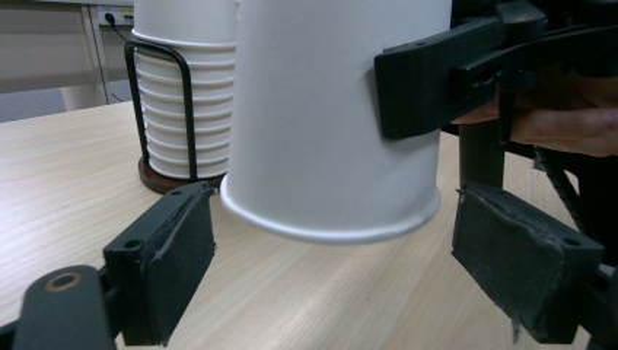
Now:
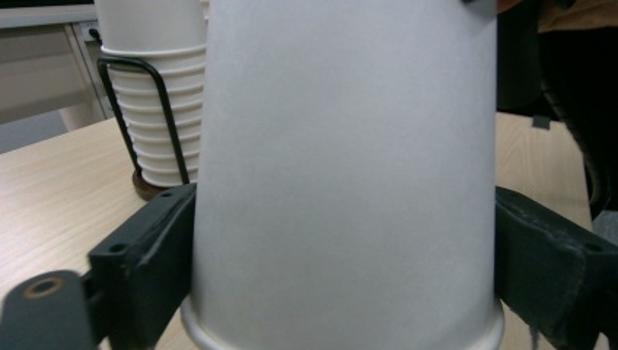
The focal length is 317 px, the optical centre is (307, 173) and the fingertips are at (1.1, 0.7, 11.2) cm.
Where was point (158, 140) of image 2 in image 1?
[172, 130]
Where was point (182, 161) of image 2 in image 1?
[194, 153]
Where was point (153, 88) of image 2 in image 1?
[178, 77]
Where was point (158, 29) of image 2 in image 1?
[191, 21]
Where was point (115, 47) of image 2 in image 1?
[147, 32]
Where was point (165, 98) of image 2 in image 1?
[188, 89]
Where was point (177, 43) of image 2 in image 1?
[208, 37]
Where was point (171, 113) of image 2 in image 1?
[191, 104]
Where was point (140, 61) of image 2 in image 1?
[170, 50]
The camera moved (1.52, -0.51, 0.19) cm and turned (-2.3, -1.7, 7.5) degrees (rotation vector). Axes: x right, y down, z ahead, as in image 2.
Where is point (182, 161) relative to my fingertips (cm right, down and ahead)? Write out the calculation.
Same point in image 1: (194, 153)
Lens distortion: small
Without the rotation = (194, 153) rotated by (2.3, 1.7, -7.5) degrees = (202, 155)
Disparity in x = 202 - 182 = 20 px
Pixels from centre = 202 - 307 = -105 px
Depth = (focal length * move right - pixels from centre * move ahead) / disparity = (317 * 1.52 - (-105) * 0.19) / 20 = (481.84 - (-19.95)) / 20 = 501.79 / 20 = 25.1 cm
Right of the camera = (x - centre x) * depth / focal length = (182 - 307) * 25.1 / 317 = -9.9 cm
Down from the camera = (y - centre y) * depth / focal length = (161 - 173) * 25.1 / 317 = -1.0 cm
Offset = (right, down, depth) - fingertips = (-9.9, -1.0, 25.1) - (1.1, 0.7, 11.2) = (-11.0, -1.7, 13.9) cm
Would closing now pinch that exact spot? no
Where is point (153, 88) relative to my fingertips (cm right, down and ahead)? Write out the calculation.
Same point in image 1: (178, 77)
Lens distortion: small
Without the rotation = (178, 77) rotated by (2.3, 1.7, -7.5) degrees = (175, 81)
Disparity in x = 175 - 153 = 22 px
Pixels from centre = 175 - 307 = -132 px
Depth = (focal length * move right - pixels from centre * move ahead) / disparity = (317 * 1.52 - (-132) * 0.19) / 22 = (481.84 - (-25.08)) / 22 = 506.92 / 22 = 23.0 cm
Right of the camera = (x - centre x) * depth / focal length = (153 - 307) * 23.0 / 317 = -11.2 cm
Down from the camera = (y - centre y) * depth / focal length = (88 - 173) * 23.0 / 317 = -6.2 cm
Offset = (right, down, depth) - fingertips = (-11.2, -6.2, 23.0) - (1.1, 0.7, 11.2) = (-12.3, -6.9, 11.8) cm
Would closing now pinch that exact spot? no
